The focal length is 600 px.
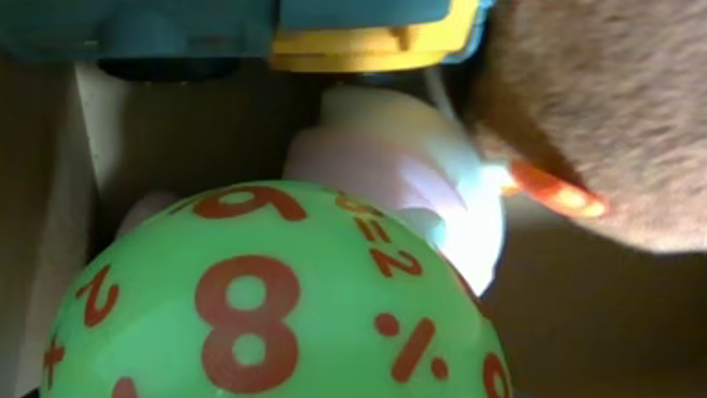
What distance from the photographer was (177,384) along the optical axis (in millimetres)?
61

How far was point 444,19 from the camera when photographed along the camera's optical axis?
0.330 ft

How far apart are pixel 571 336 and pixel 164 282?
0.521ft

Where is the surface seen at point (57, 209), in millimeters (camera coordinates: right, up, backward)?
(-67, -2, -128)

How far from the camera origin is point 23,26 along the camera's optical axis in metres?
0.09

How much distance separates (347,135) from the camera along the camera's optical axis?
13.3 cm

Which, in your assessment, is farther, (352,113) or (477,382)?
(352,113)

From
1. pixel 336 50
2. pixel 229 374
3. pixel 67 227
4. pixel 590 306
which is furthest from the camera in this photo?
pixel 590 306

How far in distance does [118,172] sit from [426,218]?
3.41 inches

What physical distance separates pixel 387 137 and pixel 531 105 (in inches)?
1.15

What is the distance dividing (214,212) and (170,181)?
0.315 ft

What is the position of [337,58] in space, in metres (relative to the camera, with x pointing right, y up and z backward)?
(-0.003, 0.027, -0.114)

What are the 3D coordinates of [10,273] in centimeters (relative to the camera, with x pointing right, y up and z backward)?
(-6.1, -1.3, -9.9)

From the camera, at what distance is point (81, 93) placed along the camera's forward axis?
15.1cm

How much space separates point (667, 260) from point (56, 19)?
180 millimetres

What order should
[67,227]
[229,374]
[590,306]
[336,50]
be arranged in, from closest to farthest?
[229,374]
[336,50]
[67,227]
[590,306]

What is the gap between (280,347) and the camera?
0.208 ft

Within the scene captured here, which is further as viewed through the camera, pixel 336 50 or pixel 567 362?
pixel 567 362

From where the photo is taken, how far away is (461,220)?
0.13m

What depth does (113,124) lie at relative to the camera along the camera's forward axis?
15.5 centimetres

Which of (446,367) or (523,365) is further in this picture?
(523,365)

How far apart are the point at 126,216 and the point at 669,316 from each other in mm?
166

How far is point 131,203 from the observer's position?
0.16 meters
